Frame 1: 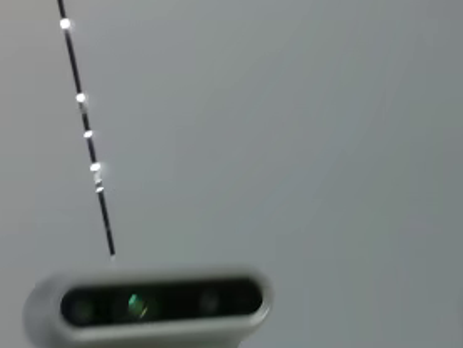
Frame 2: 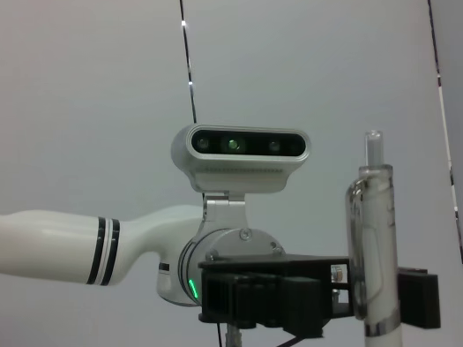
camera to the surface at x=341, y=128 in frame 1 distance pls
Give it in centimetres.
about 86.9 cm
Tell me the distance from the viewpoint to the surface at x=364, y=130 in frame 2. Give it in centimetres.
about 85.4 cm
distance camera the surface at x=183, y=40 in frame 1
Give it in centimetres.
about 86.6 cm
